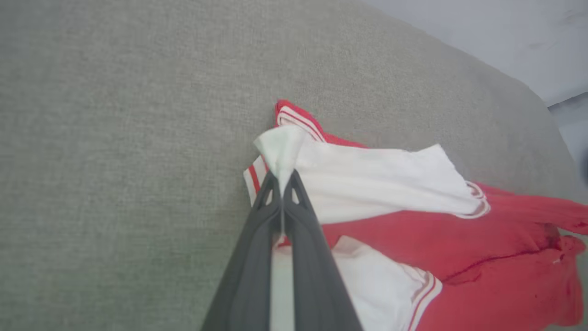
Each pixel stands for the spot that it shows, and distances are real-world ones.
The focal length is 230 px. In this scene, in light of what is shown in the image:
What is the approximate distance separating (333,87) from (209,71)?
113 mm

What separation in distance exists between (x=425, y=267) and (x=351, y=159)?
119 mm

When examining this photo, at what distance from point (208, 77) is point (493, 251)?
324 millimetres

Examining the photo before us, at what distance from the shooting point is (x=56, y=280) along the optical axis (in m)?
0.106

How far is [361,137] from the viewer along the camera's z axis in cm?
20.9

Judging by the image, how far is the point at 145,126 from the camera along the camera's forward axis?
0.145 m

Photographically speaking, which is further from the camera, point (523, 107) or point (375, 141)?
point (523, 107)

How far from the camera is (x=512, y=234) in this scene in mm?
245

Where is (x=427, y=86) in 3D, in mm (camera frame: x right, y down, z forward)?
(171, -92, 283)

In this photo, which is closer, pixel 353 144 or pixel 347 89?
pixel 353 144

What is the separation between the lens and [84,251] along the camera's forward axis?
0.373ft

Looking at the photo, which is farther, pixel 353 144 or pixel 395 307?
pixel 353 144

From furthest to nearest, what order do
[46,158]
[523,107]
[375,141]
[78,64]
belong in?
[523,107], [375,141], [78,64], [46,158]

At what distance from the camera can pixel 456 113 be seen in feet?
0.933

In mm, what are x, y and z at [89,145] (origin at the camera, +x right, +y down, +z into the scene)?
(-121, -7, 130)

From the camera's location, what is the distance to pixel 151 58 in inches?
6.42

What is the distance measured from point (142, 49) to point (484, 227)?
14.17 inches

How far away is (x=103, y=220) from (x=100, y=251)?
0.016 m

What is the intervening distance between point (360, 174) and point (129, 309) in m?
0.157

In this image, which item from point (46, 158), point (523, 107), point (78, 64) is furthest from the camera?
point (523, 107)

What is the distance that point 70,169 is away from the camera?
123 mm

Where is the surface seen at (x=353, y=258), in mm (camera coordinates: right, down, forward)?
(40, 66, 147)

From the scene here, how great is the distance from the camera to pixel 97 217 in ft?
0.395
